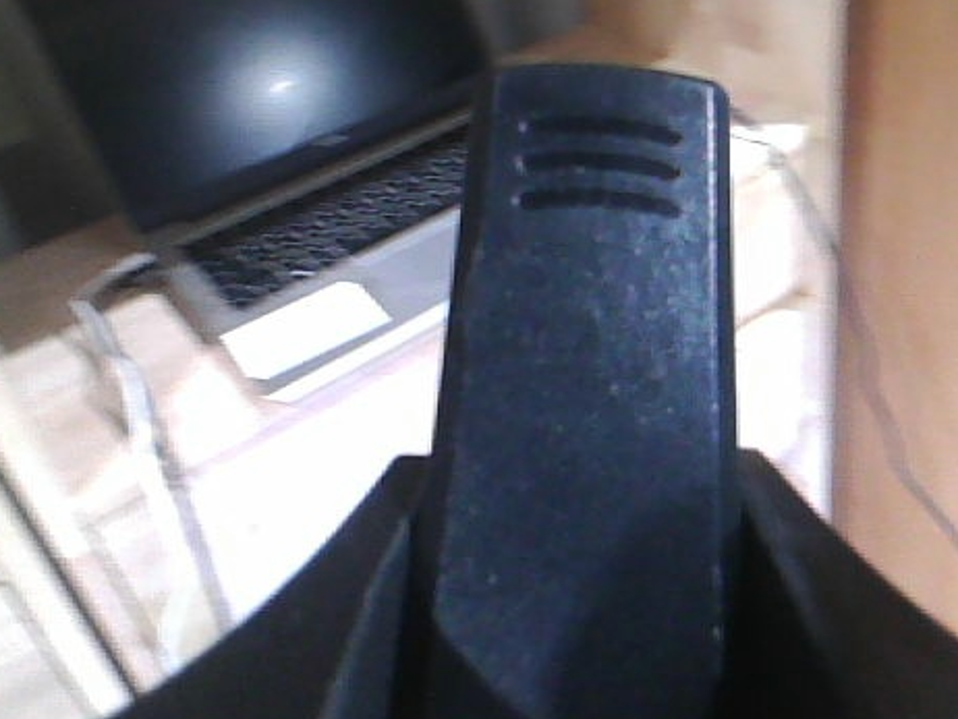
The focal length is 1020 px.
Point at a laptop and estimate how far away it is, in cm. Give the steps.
Position in the image: (262, 40)
Opposite edges: (115, 185), (468, 11)
Size in the image = √((468 − 115)² + (185 − 11)²) = 394 px
Physical size ≈ 30.7 cm
Depth = focal length × physical size ÷ size in the image = 1020 × 30.7 ÷ 394 = 79.5 cm
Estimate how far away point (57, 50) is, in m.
0.709
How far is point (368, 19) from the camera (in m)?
0.814
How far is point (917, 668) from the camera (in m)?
0.075
